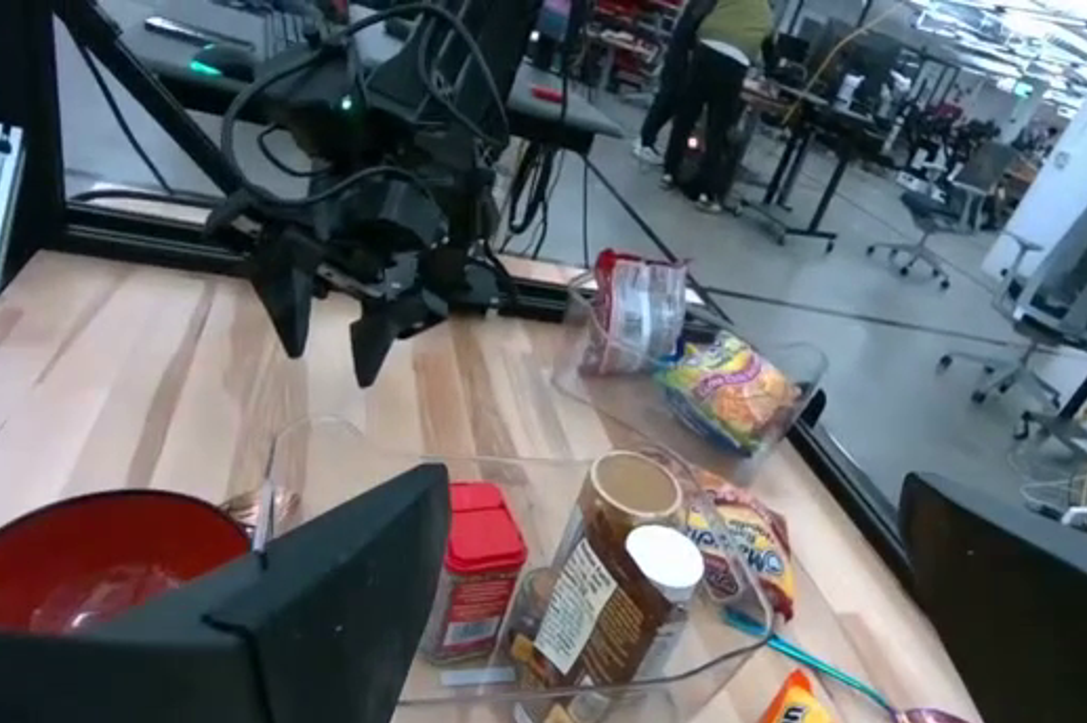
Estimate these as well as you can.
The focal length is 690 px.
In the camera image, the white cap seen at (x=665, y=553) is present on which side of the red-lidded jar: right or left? Right.
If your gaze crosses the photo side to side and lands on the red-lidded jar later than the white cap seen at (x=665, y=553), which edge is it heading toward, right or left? Left.
